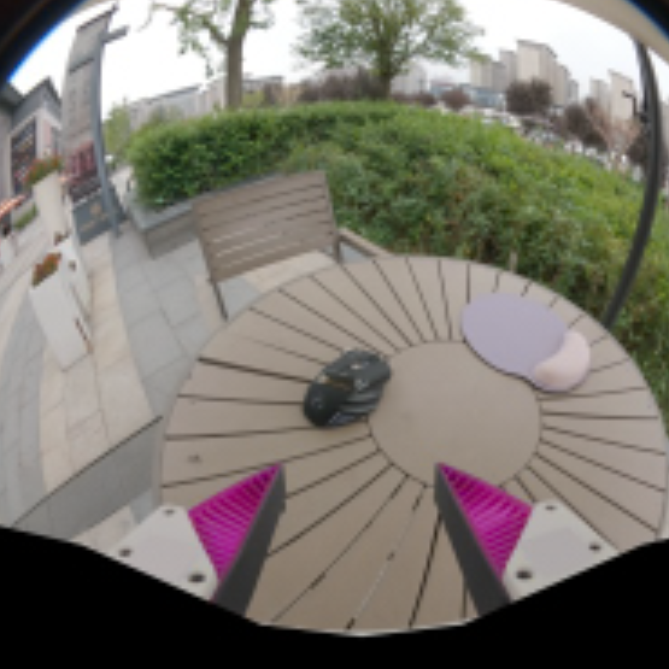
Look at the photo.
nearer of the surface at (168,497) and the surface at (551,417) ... the surface at (168,497)
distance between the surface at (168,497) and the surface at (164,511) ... 27.9 cm
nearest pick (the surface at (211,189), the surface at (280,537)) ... the surface at (280,537)
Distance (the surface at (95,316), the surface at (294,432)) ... 259.6 cm
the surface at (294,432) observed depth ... 37.3 cm
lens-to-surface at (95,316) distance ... 205.5 cm
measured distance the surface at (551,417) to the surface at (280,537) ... 37.6 cm
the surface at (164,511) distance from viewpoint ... 9.4 cm
